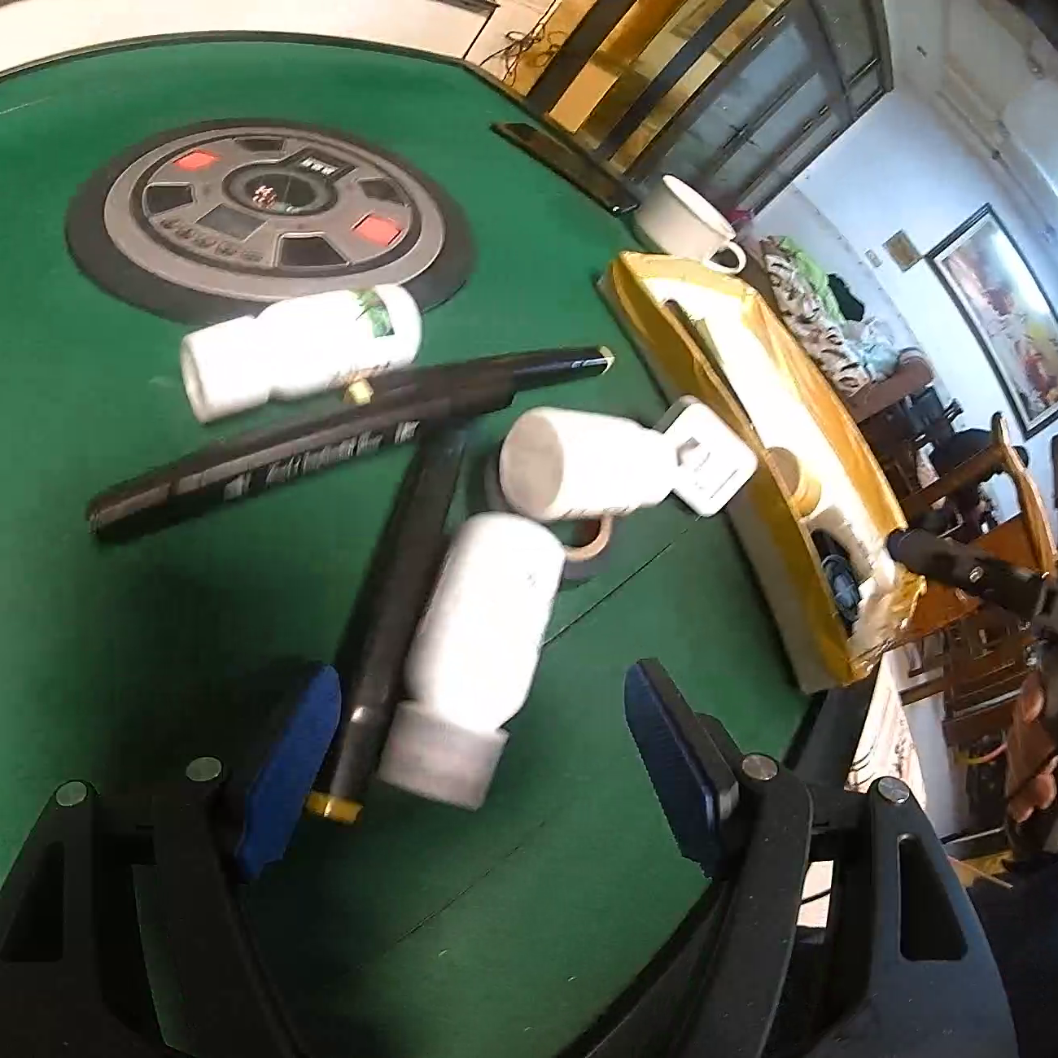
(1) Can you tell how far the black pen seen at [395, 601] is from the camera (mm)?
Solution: 137
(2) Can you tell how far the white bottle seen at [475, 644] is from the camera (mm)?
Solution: 125
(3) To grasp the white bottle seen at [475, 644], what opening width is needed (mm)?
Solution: 33
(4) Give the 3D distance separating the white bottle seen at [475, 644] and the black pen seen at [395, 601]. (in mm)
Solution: 27
